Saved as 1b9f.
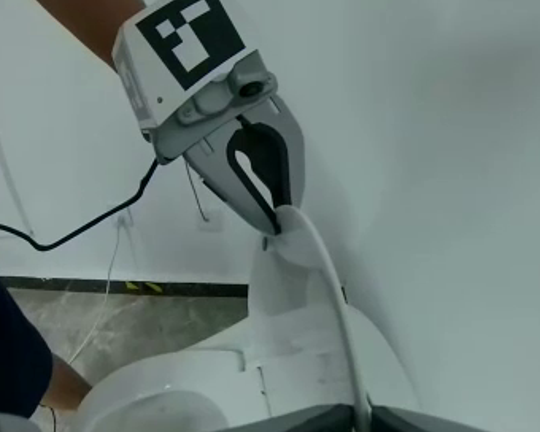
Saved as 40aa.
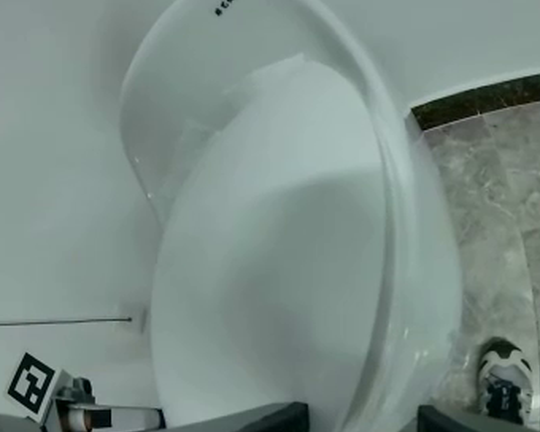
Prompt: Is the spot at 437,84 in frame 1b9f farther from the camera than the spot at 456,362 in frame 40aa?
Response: yep

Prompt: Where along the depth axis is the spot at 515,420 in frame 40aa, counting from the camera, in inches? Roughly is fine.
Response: 6 in

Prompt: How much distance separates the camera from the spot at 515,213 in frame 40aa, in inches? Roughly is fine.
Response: 14 in

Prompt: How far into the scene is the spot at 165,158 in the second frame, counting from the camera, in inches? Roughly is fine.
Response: 18 in

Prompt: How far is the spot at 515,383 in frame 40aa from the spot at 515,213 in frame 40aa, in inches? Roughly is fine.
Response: 14 in

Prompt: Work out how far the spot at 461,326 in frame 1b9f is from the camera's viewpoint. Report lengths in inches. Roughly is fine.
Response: 13 in

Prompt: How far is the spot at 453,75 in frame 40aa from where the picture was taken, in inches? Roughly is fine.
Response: 19 in

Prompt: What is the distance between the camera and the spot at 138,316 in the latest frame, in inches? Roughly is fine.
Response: 29 in

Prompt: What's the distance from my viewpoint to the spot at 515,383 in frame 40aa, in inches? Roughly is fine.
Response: 7 in

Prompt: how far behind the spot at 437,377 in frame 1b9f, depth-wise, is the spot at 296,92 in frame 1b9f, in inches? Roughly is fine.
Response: 13 in

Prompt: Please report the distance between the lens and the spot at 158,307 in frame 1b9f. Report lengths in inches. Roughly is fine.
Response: 41 in

